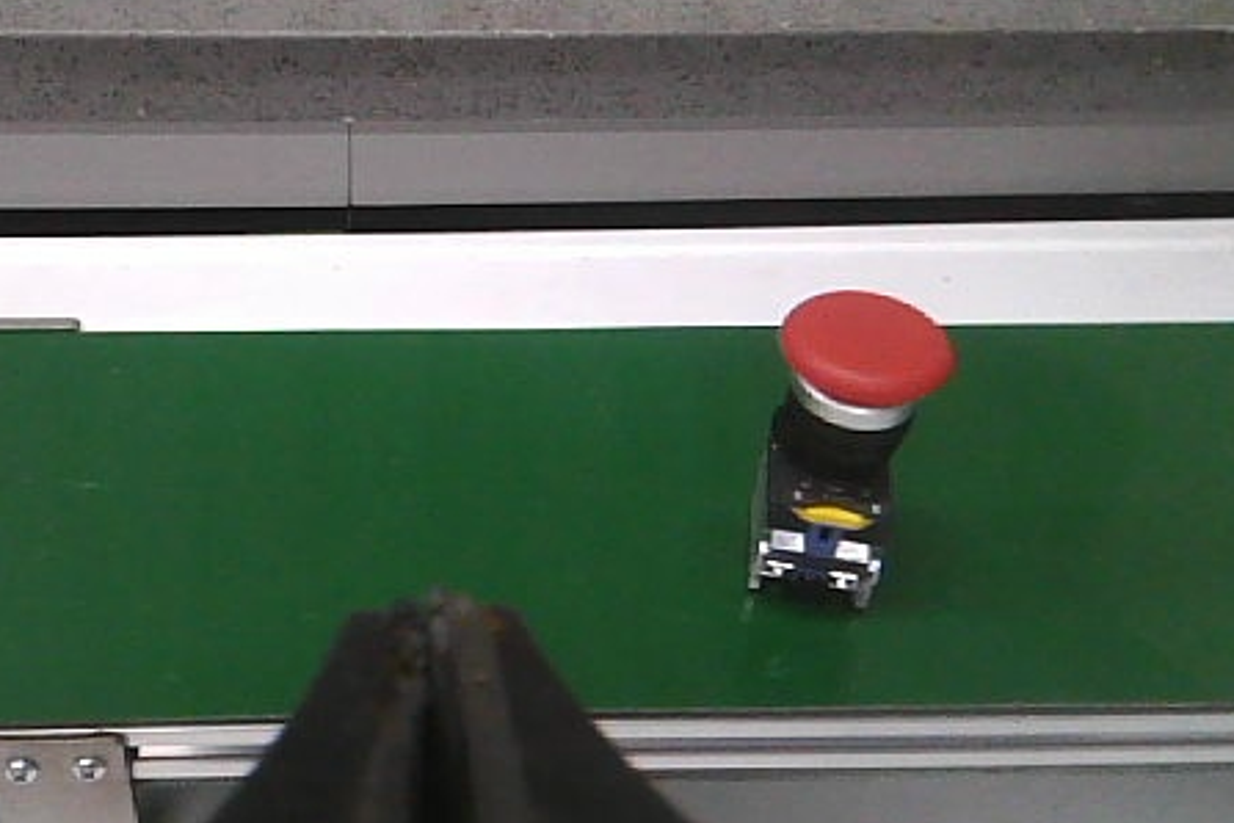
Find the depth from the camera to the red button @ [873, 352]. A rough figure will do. About 33cm from the camera.
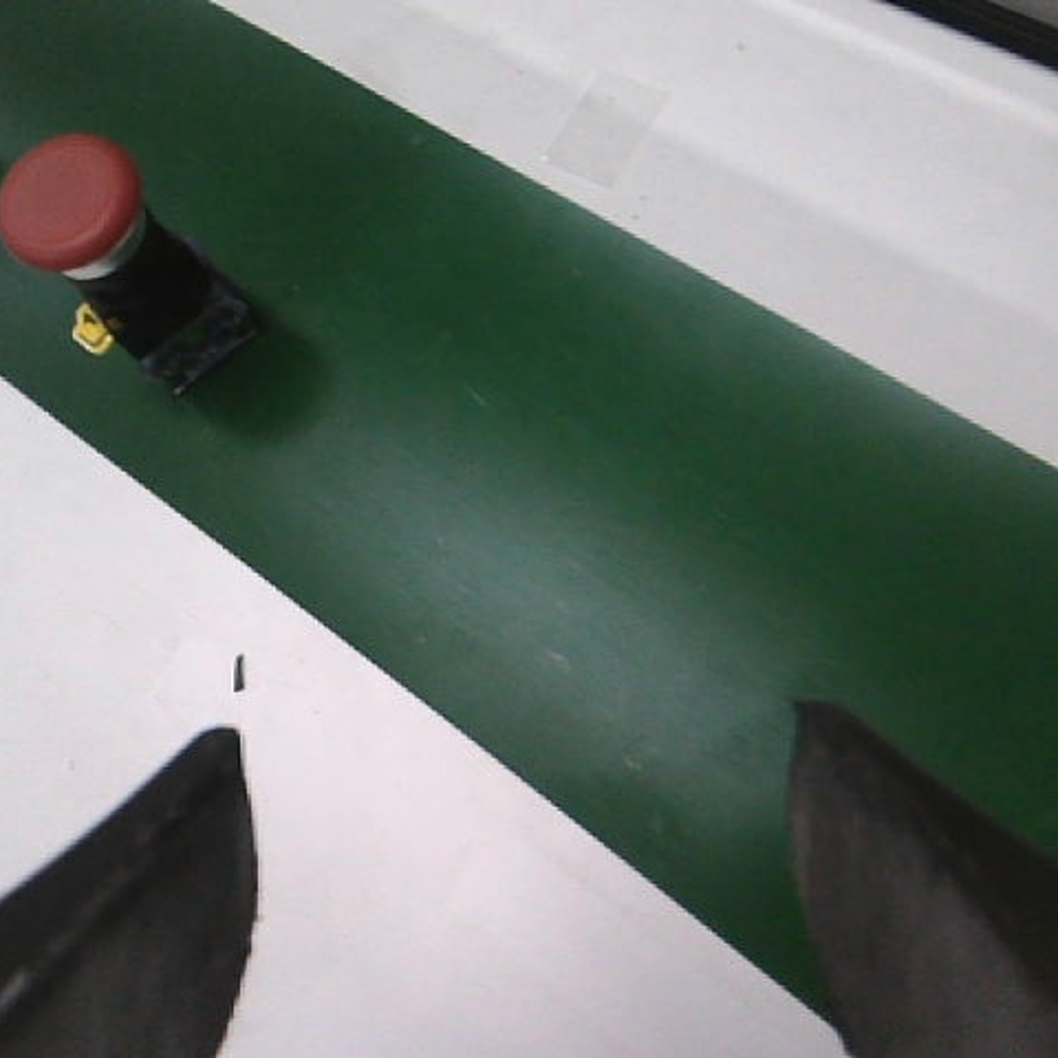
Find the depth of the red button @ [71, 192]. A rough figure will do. About 27cm from the camera.
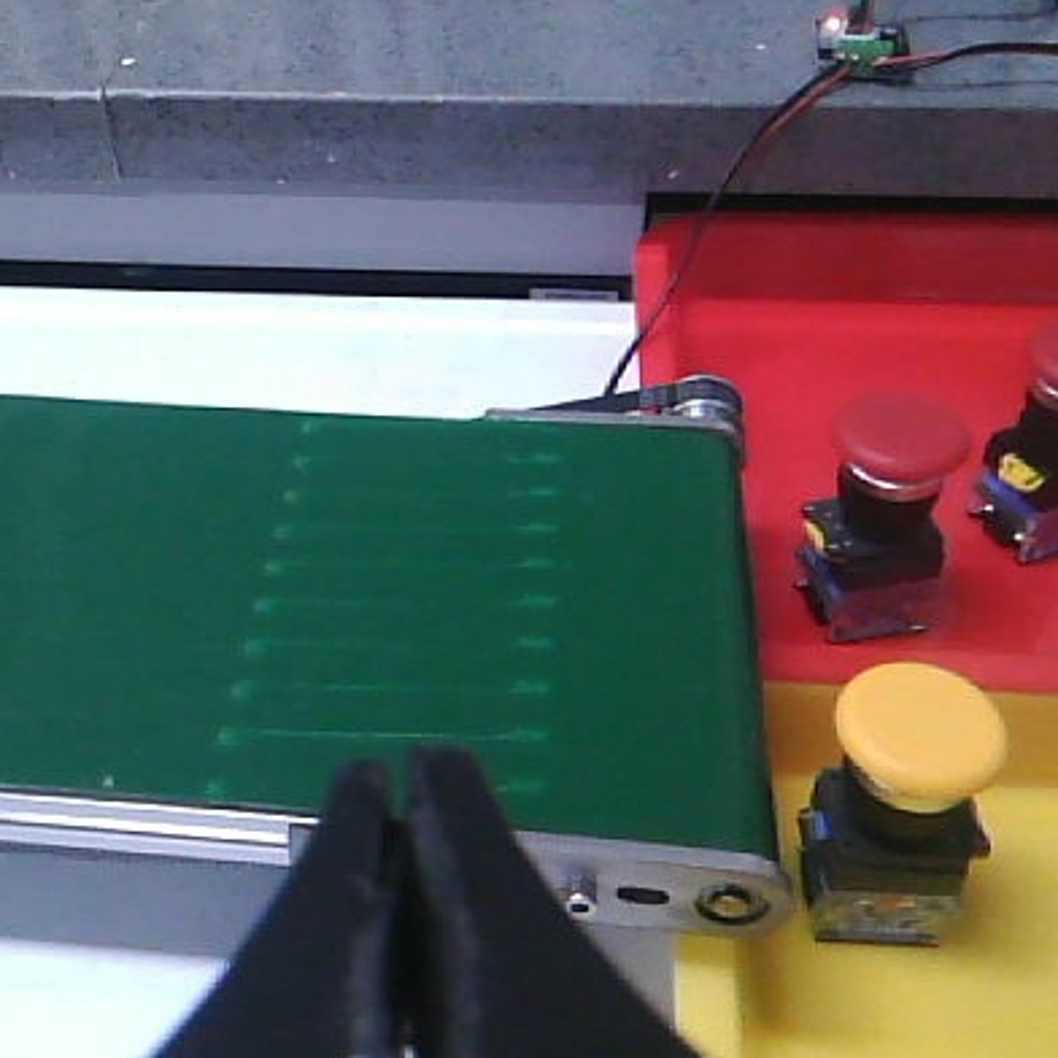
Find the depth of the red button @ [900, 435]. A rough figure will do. About 39cm from the camera.
